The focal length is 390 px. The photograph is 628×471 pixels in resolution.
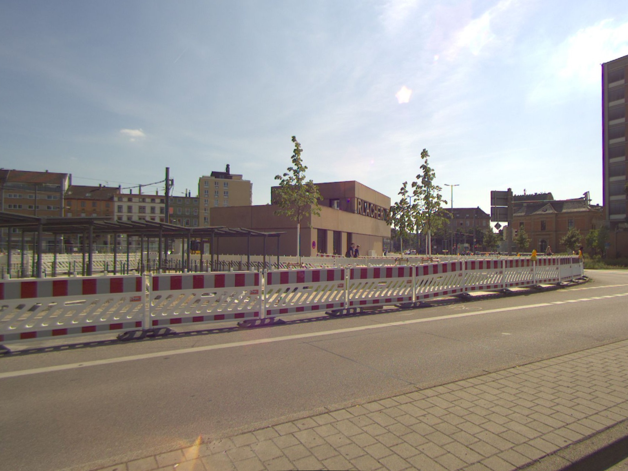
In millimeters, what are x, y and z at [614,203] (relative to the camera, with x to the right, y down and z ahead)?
(59027, -6084, 74541)

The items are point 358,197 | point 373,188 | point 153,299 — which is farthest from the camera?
point 373,188

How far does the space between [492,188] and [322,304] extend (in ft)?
85.4

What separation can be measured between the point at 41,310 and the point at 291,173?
30.5 feet

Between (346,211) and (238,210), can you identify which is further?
(346,211)

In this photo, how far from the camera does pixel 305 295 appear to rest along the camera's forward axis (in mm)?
11237

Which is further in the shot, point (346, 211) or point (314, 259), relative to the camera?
point (346, 211)

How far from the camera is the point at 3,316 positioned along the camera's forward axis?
27.2ft

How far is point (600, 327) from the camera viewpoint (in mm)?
6627

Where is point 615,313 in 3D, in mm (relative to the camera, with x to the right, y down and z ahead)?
(6401, 1575, 8048)

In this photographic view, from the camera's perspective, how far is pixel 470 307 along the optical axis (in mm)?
9136

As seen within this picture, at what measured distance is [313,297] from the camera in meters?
10.7

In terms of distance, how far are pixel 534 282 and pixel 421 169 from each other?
678 centimetres

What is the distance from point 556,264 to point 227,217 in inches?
886

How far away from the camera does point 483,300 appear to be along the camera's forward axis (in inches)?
407

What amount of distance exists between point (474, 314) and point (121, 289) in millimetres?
7051

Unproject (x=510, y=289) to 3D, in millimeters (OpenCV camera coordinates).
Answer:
(6579, 1715, 12749)

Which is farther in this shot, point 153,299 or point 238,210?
point 238,210

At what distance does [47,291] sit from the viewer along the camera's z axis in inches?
245

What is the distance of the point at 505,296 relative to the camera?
11154 mm

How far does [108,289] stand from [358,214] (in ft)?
103

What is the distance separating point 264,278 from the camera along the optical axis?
801cm

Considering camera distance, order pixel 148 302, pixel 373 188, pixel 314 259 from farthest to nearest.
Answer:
pixel 373 188, pixel 314 259, pixel 148 302
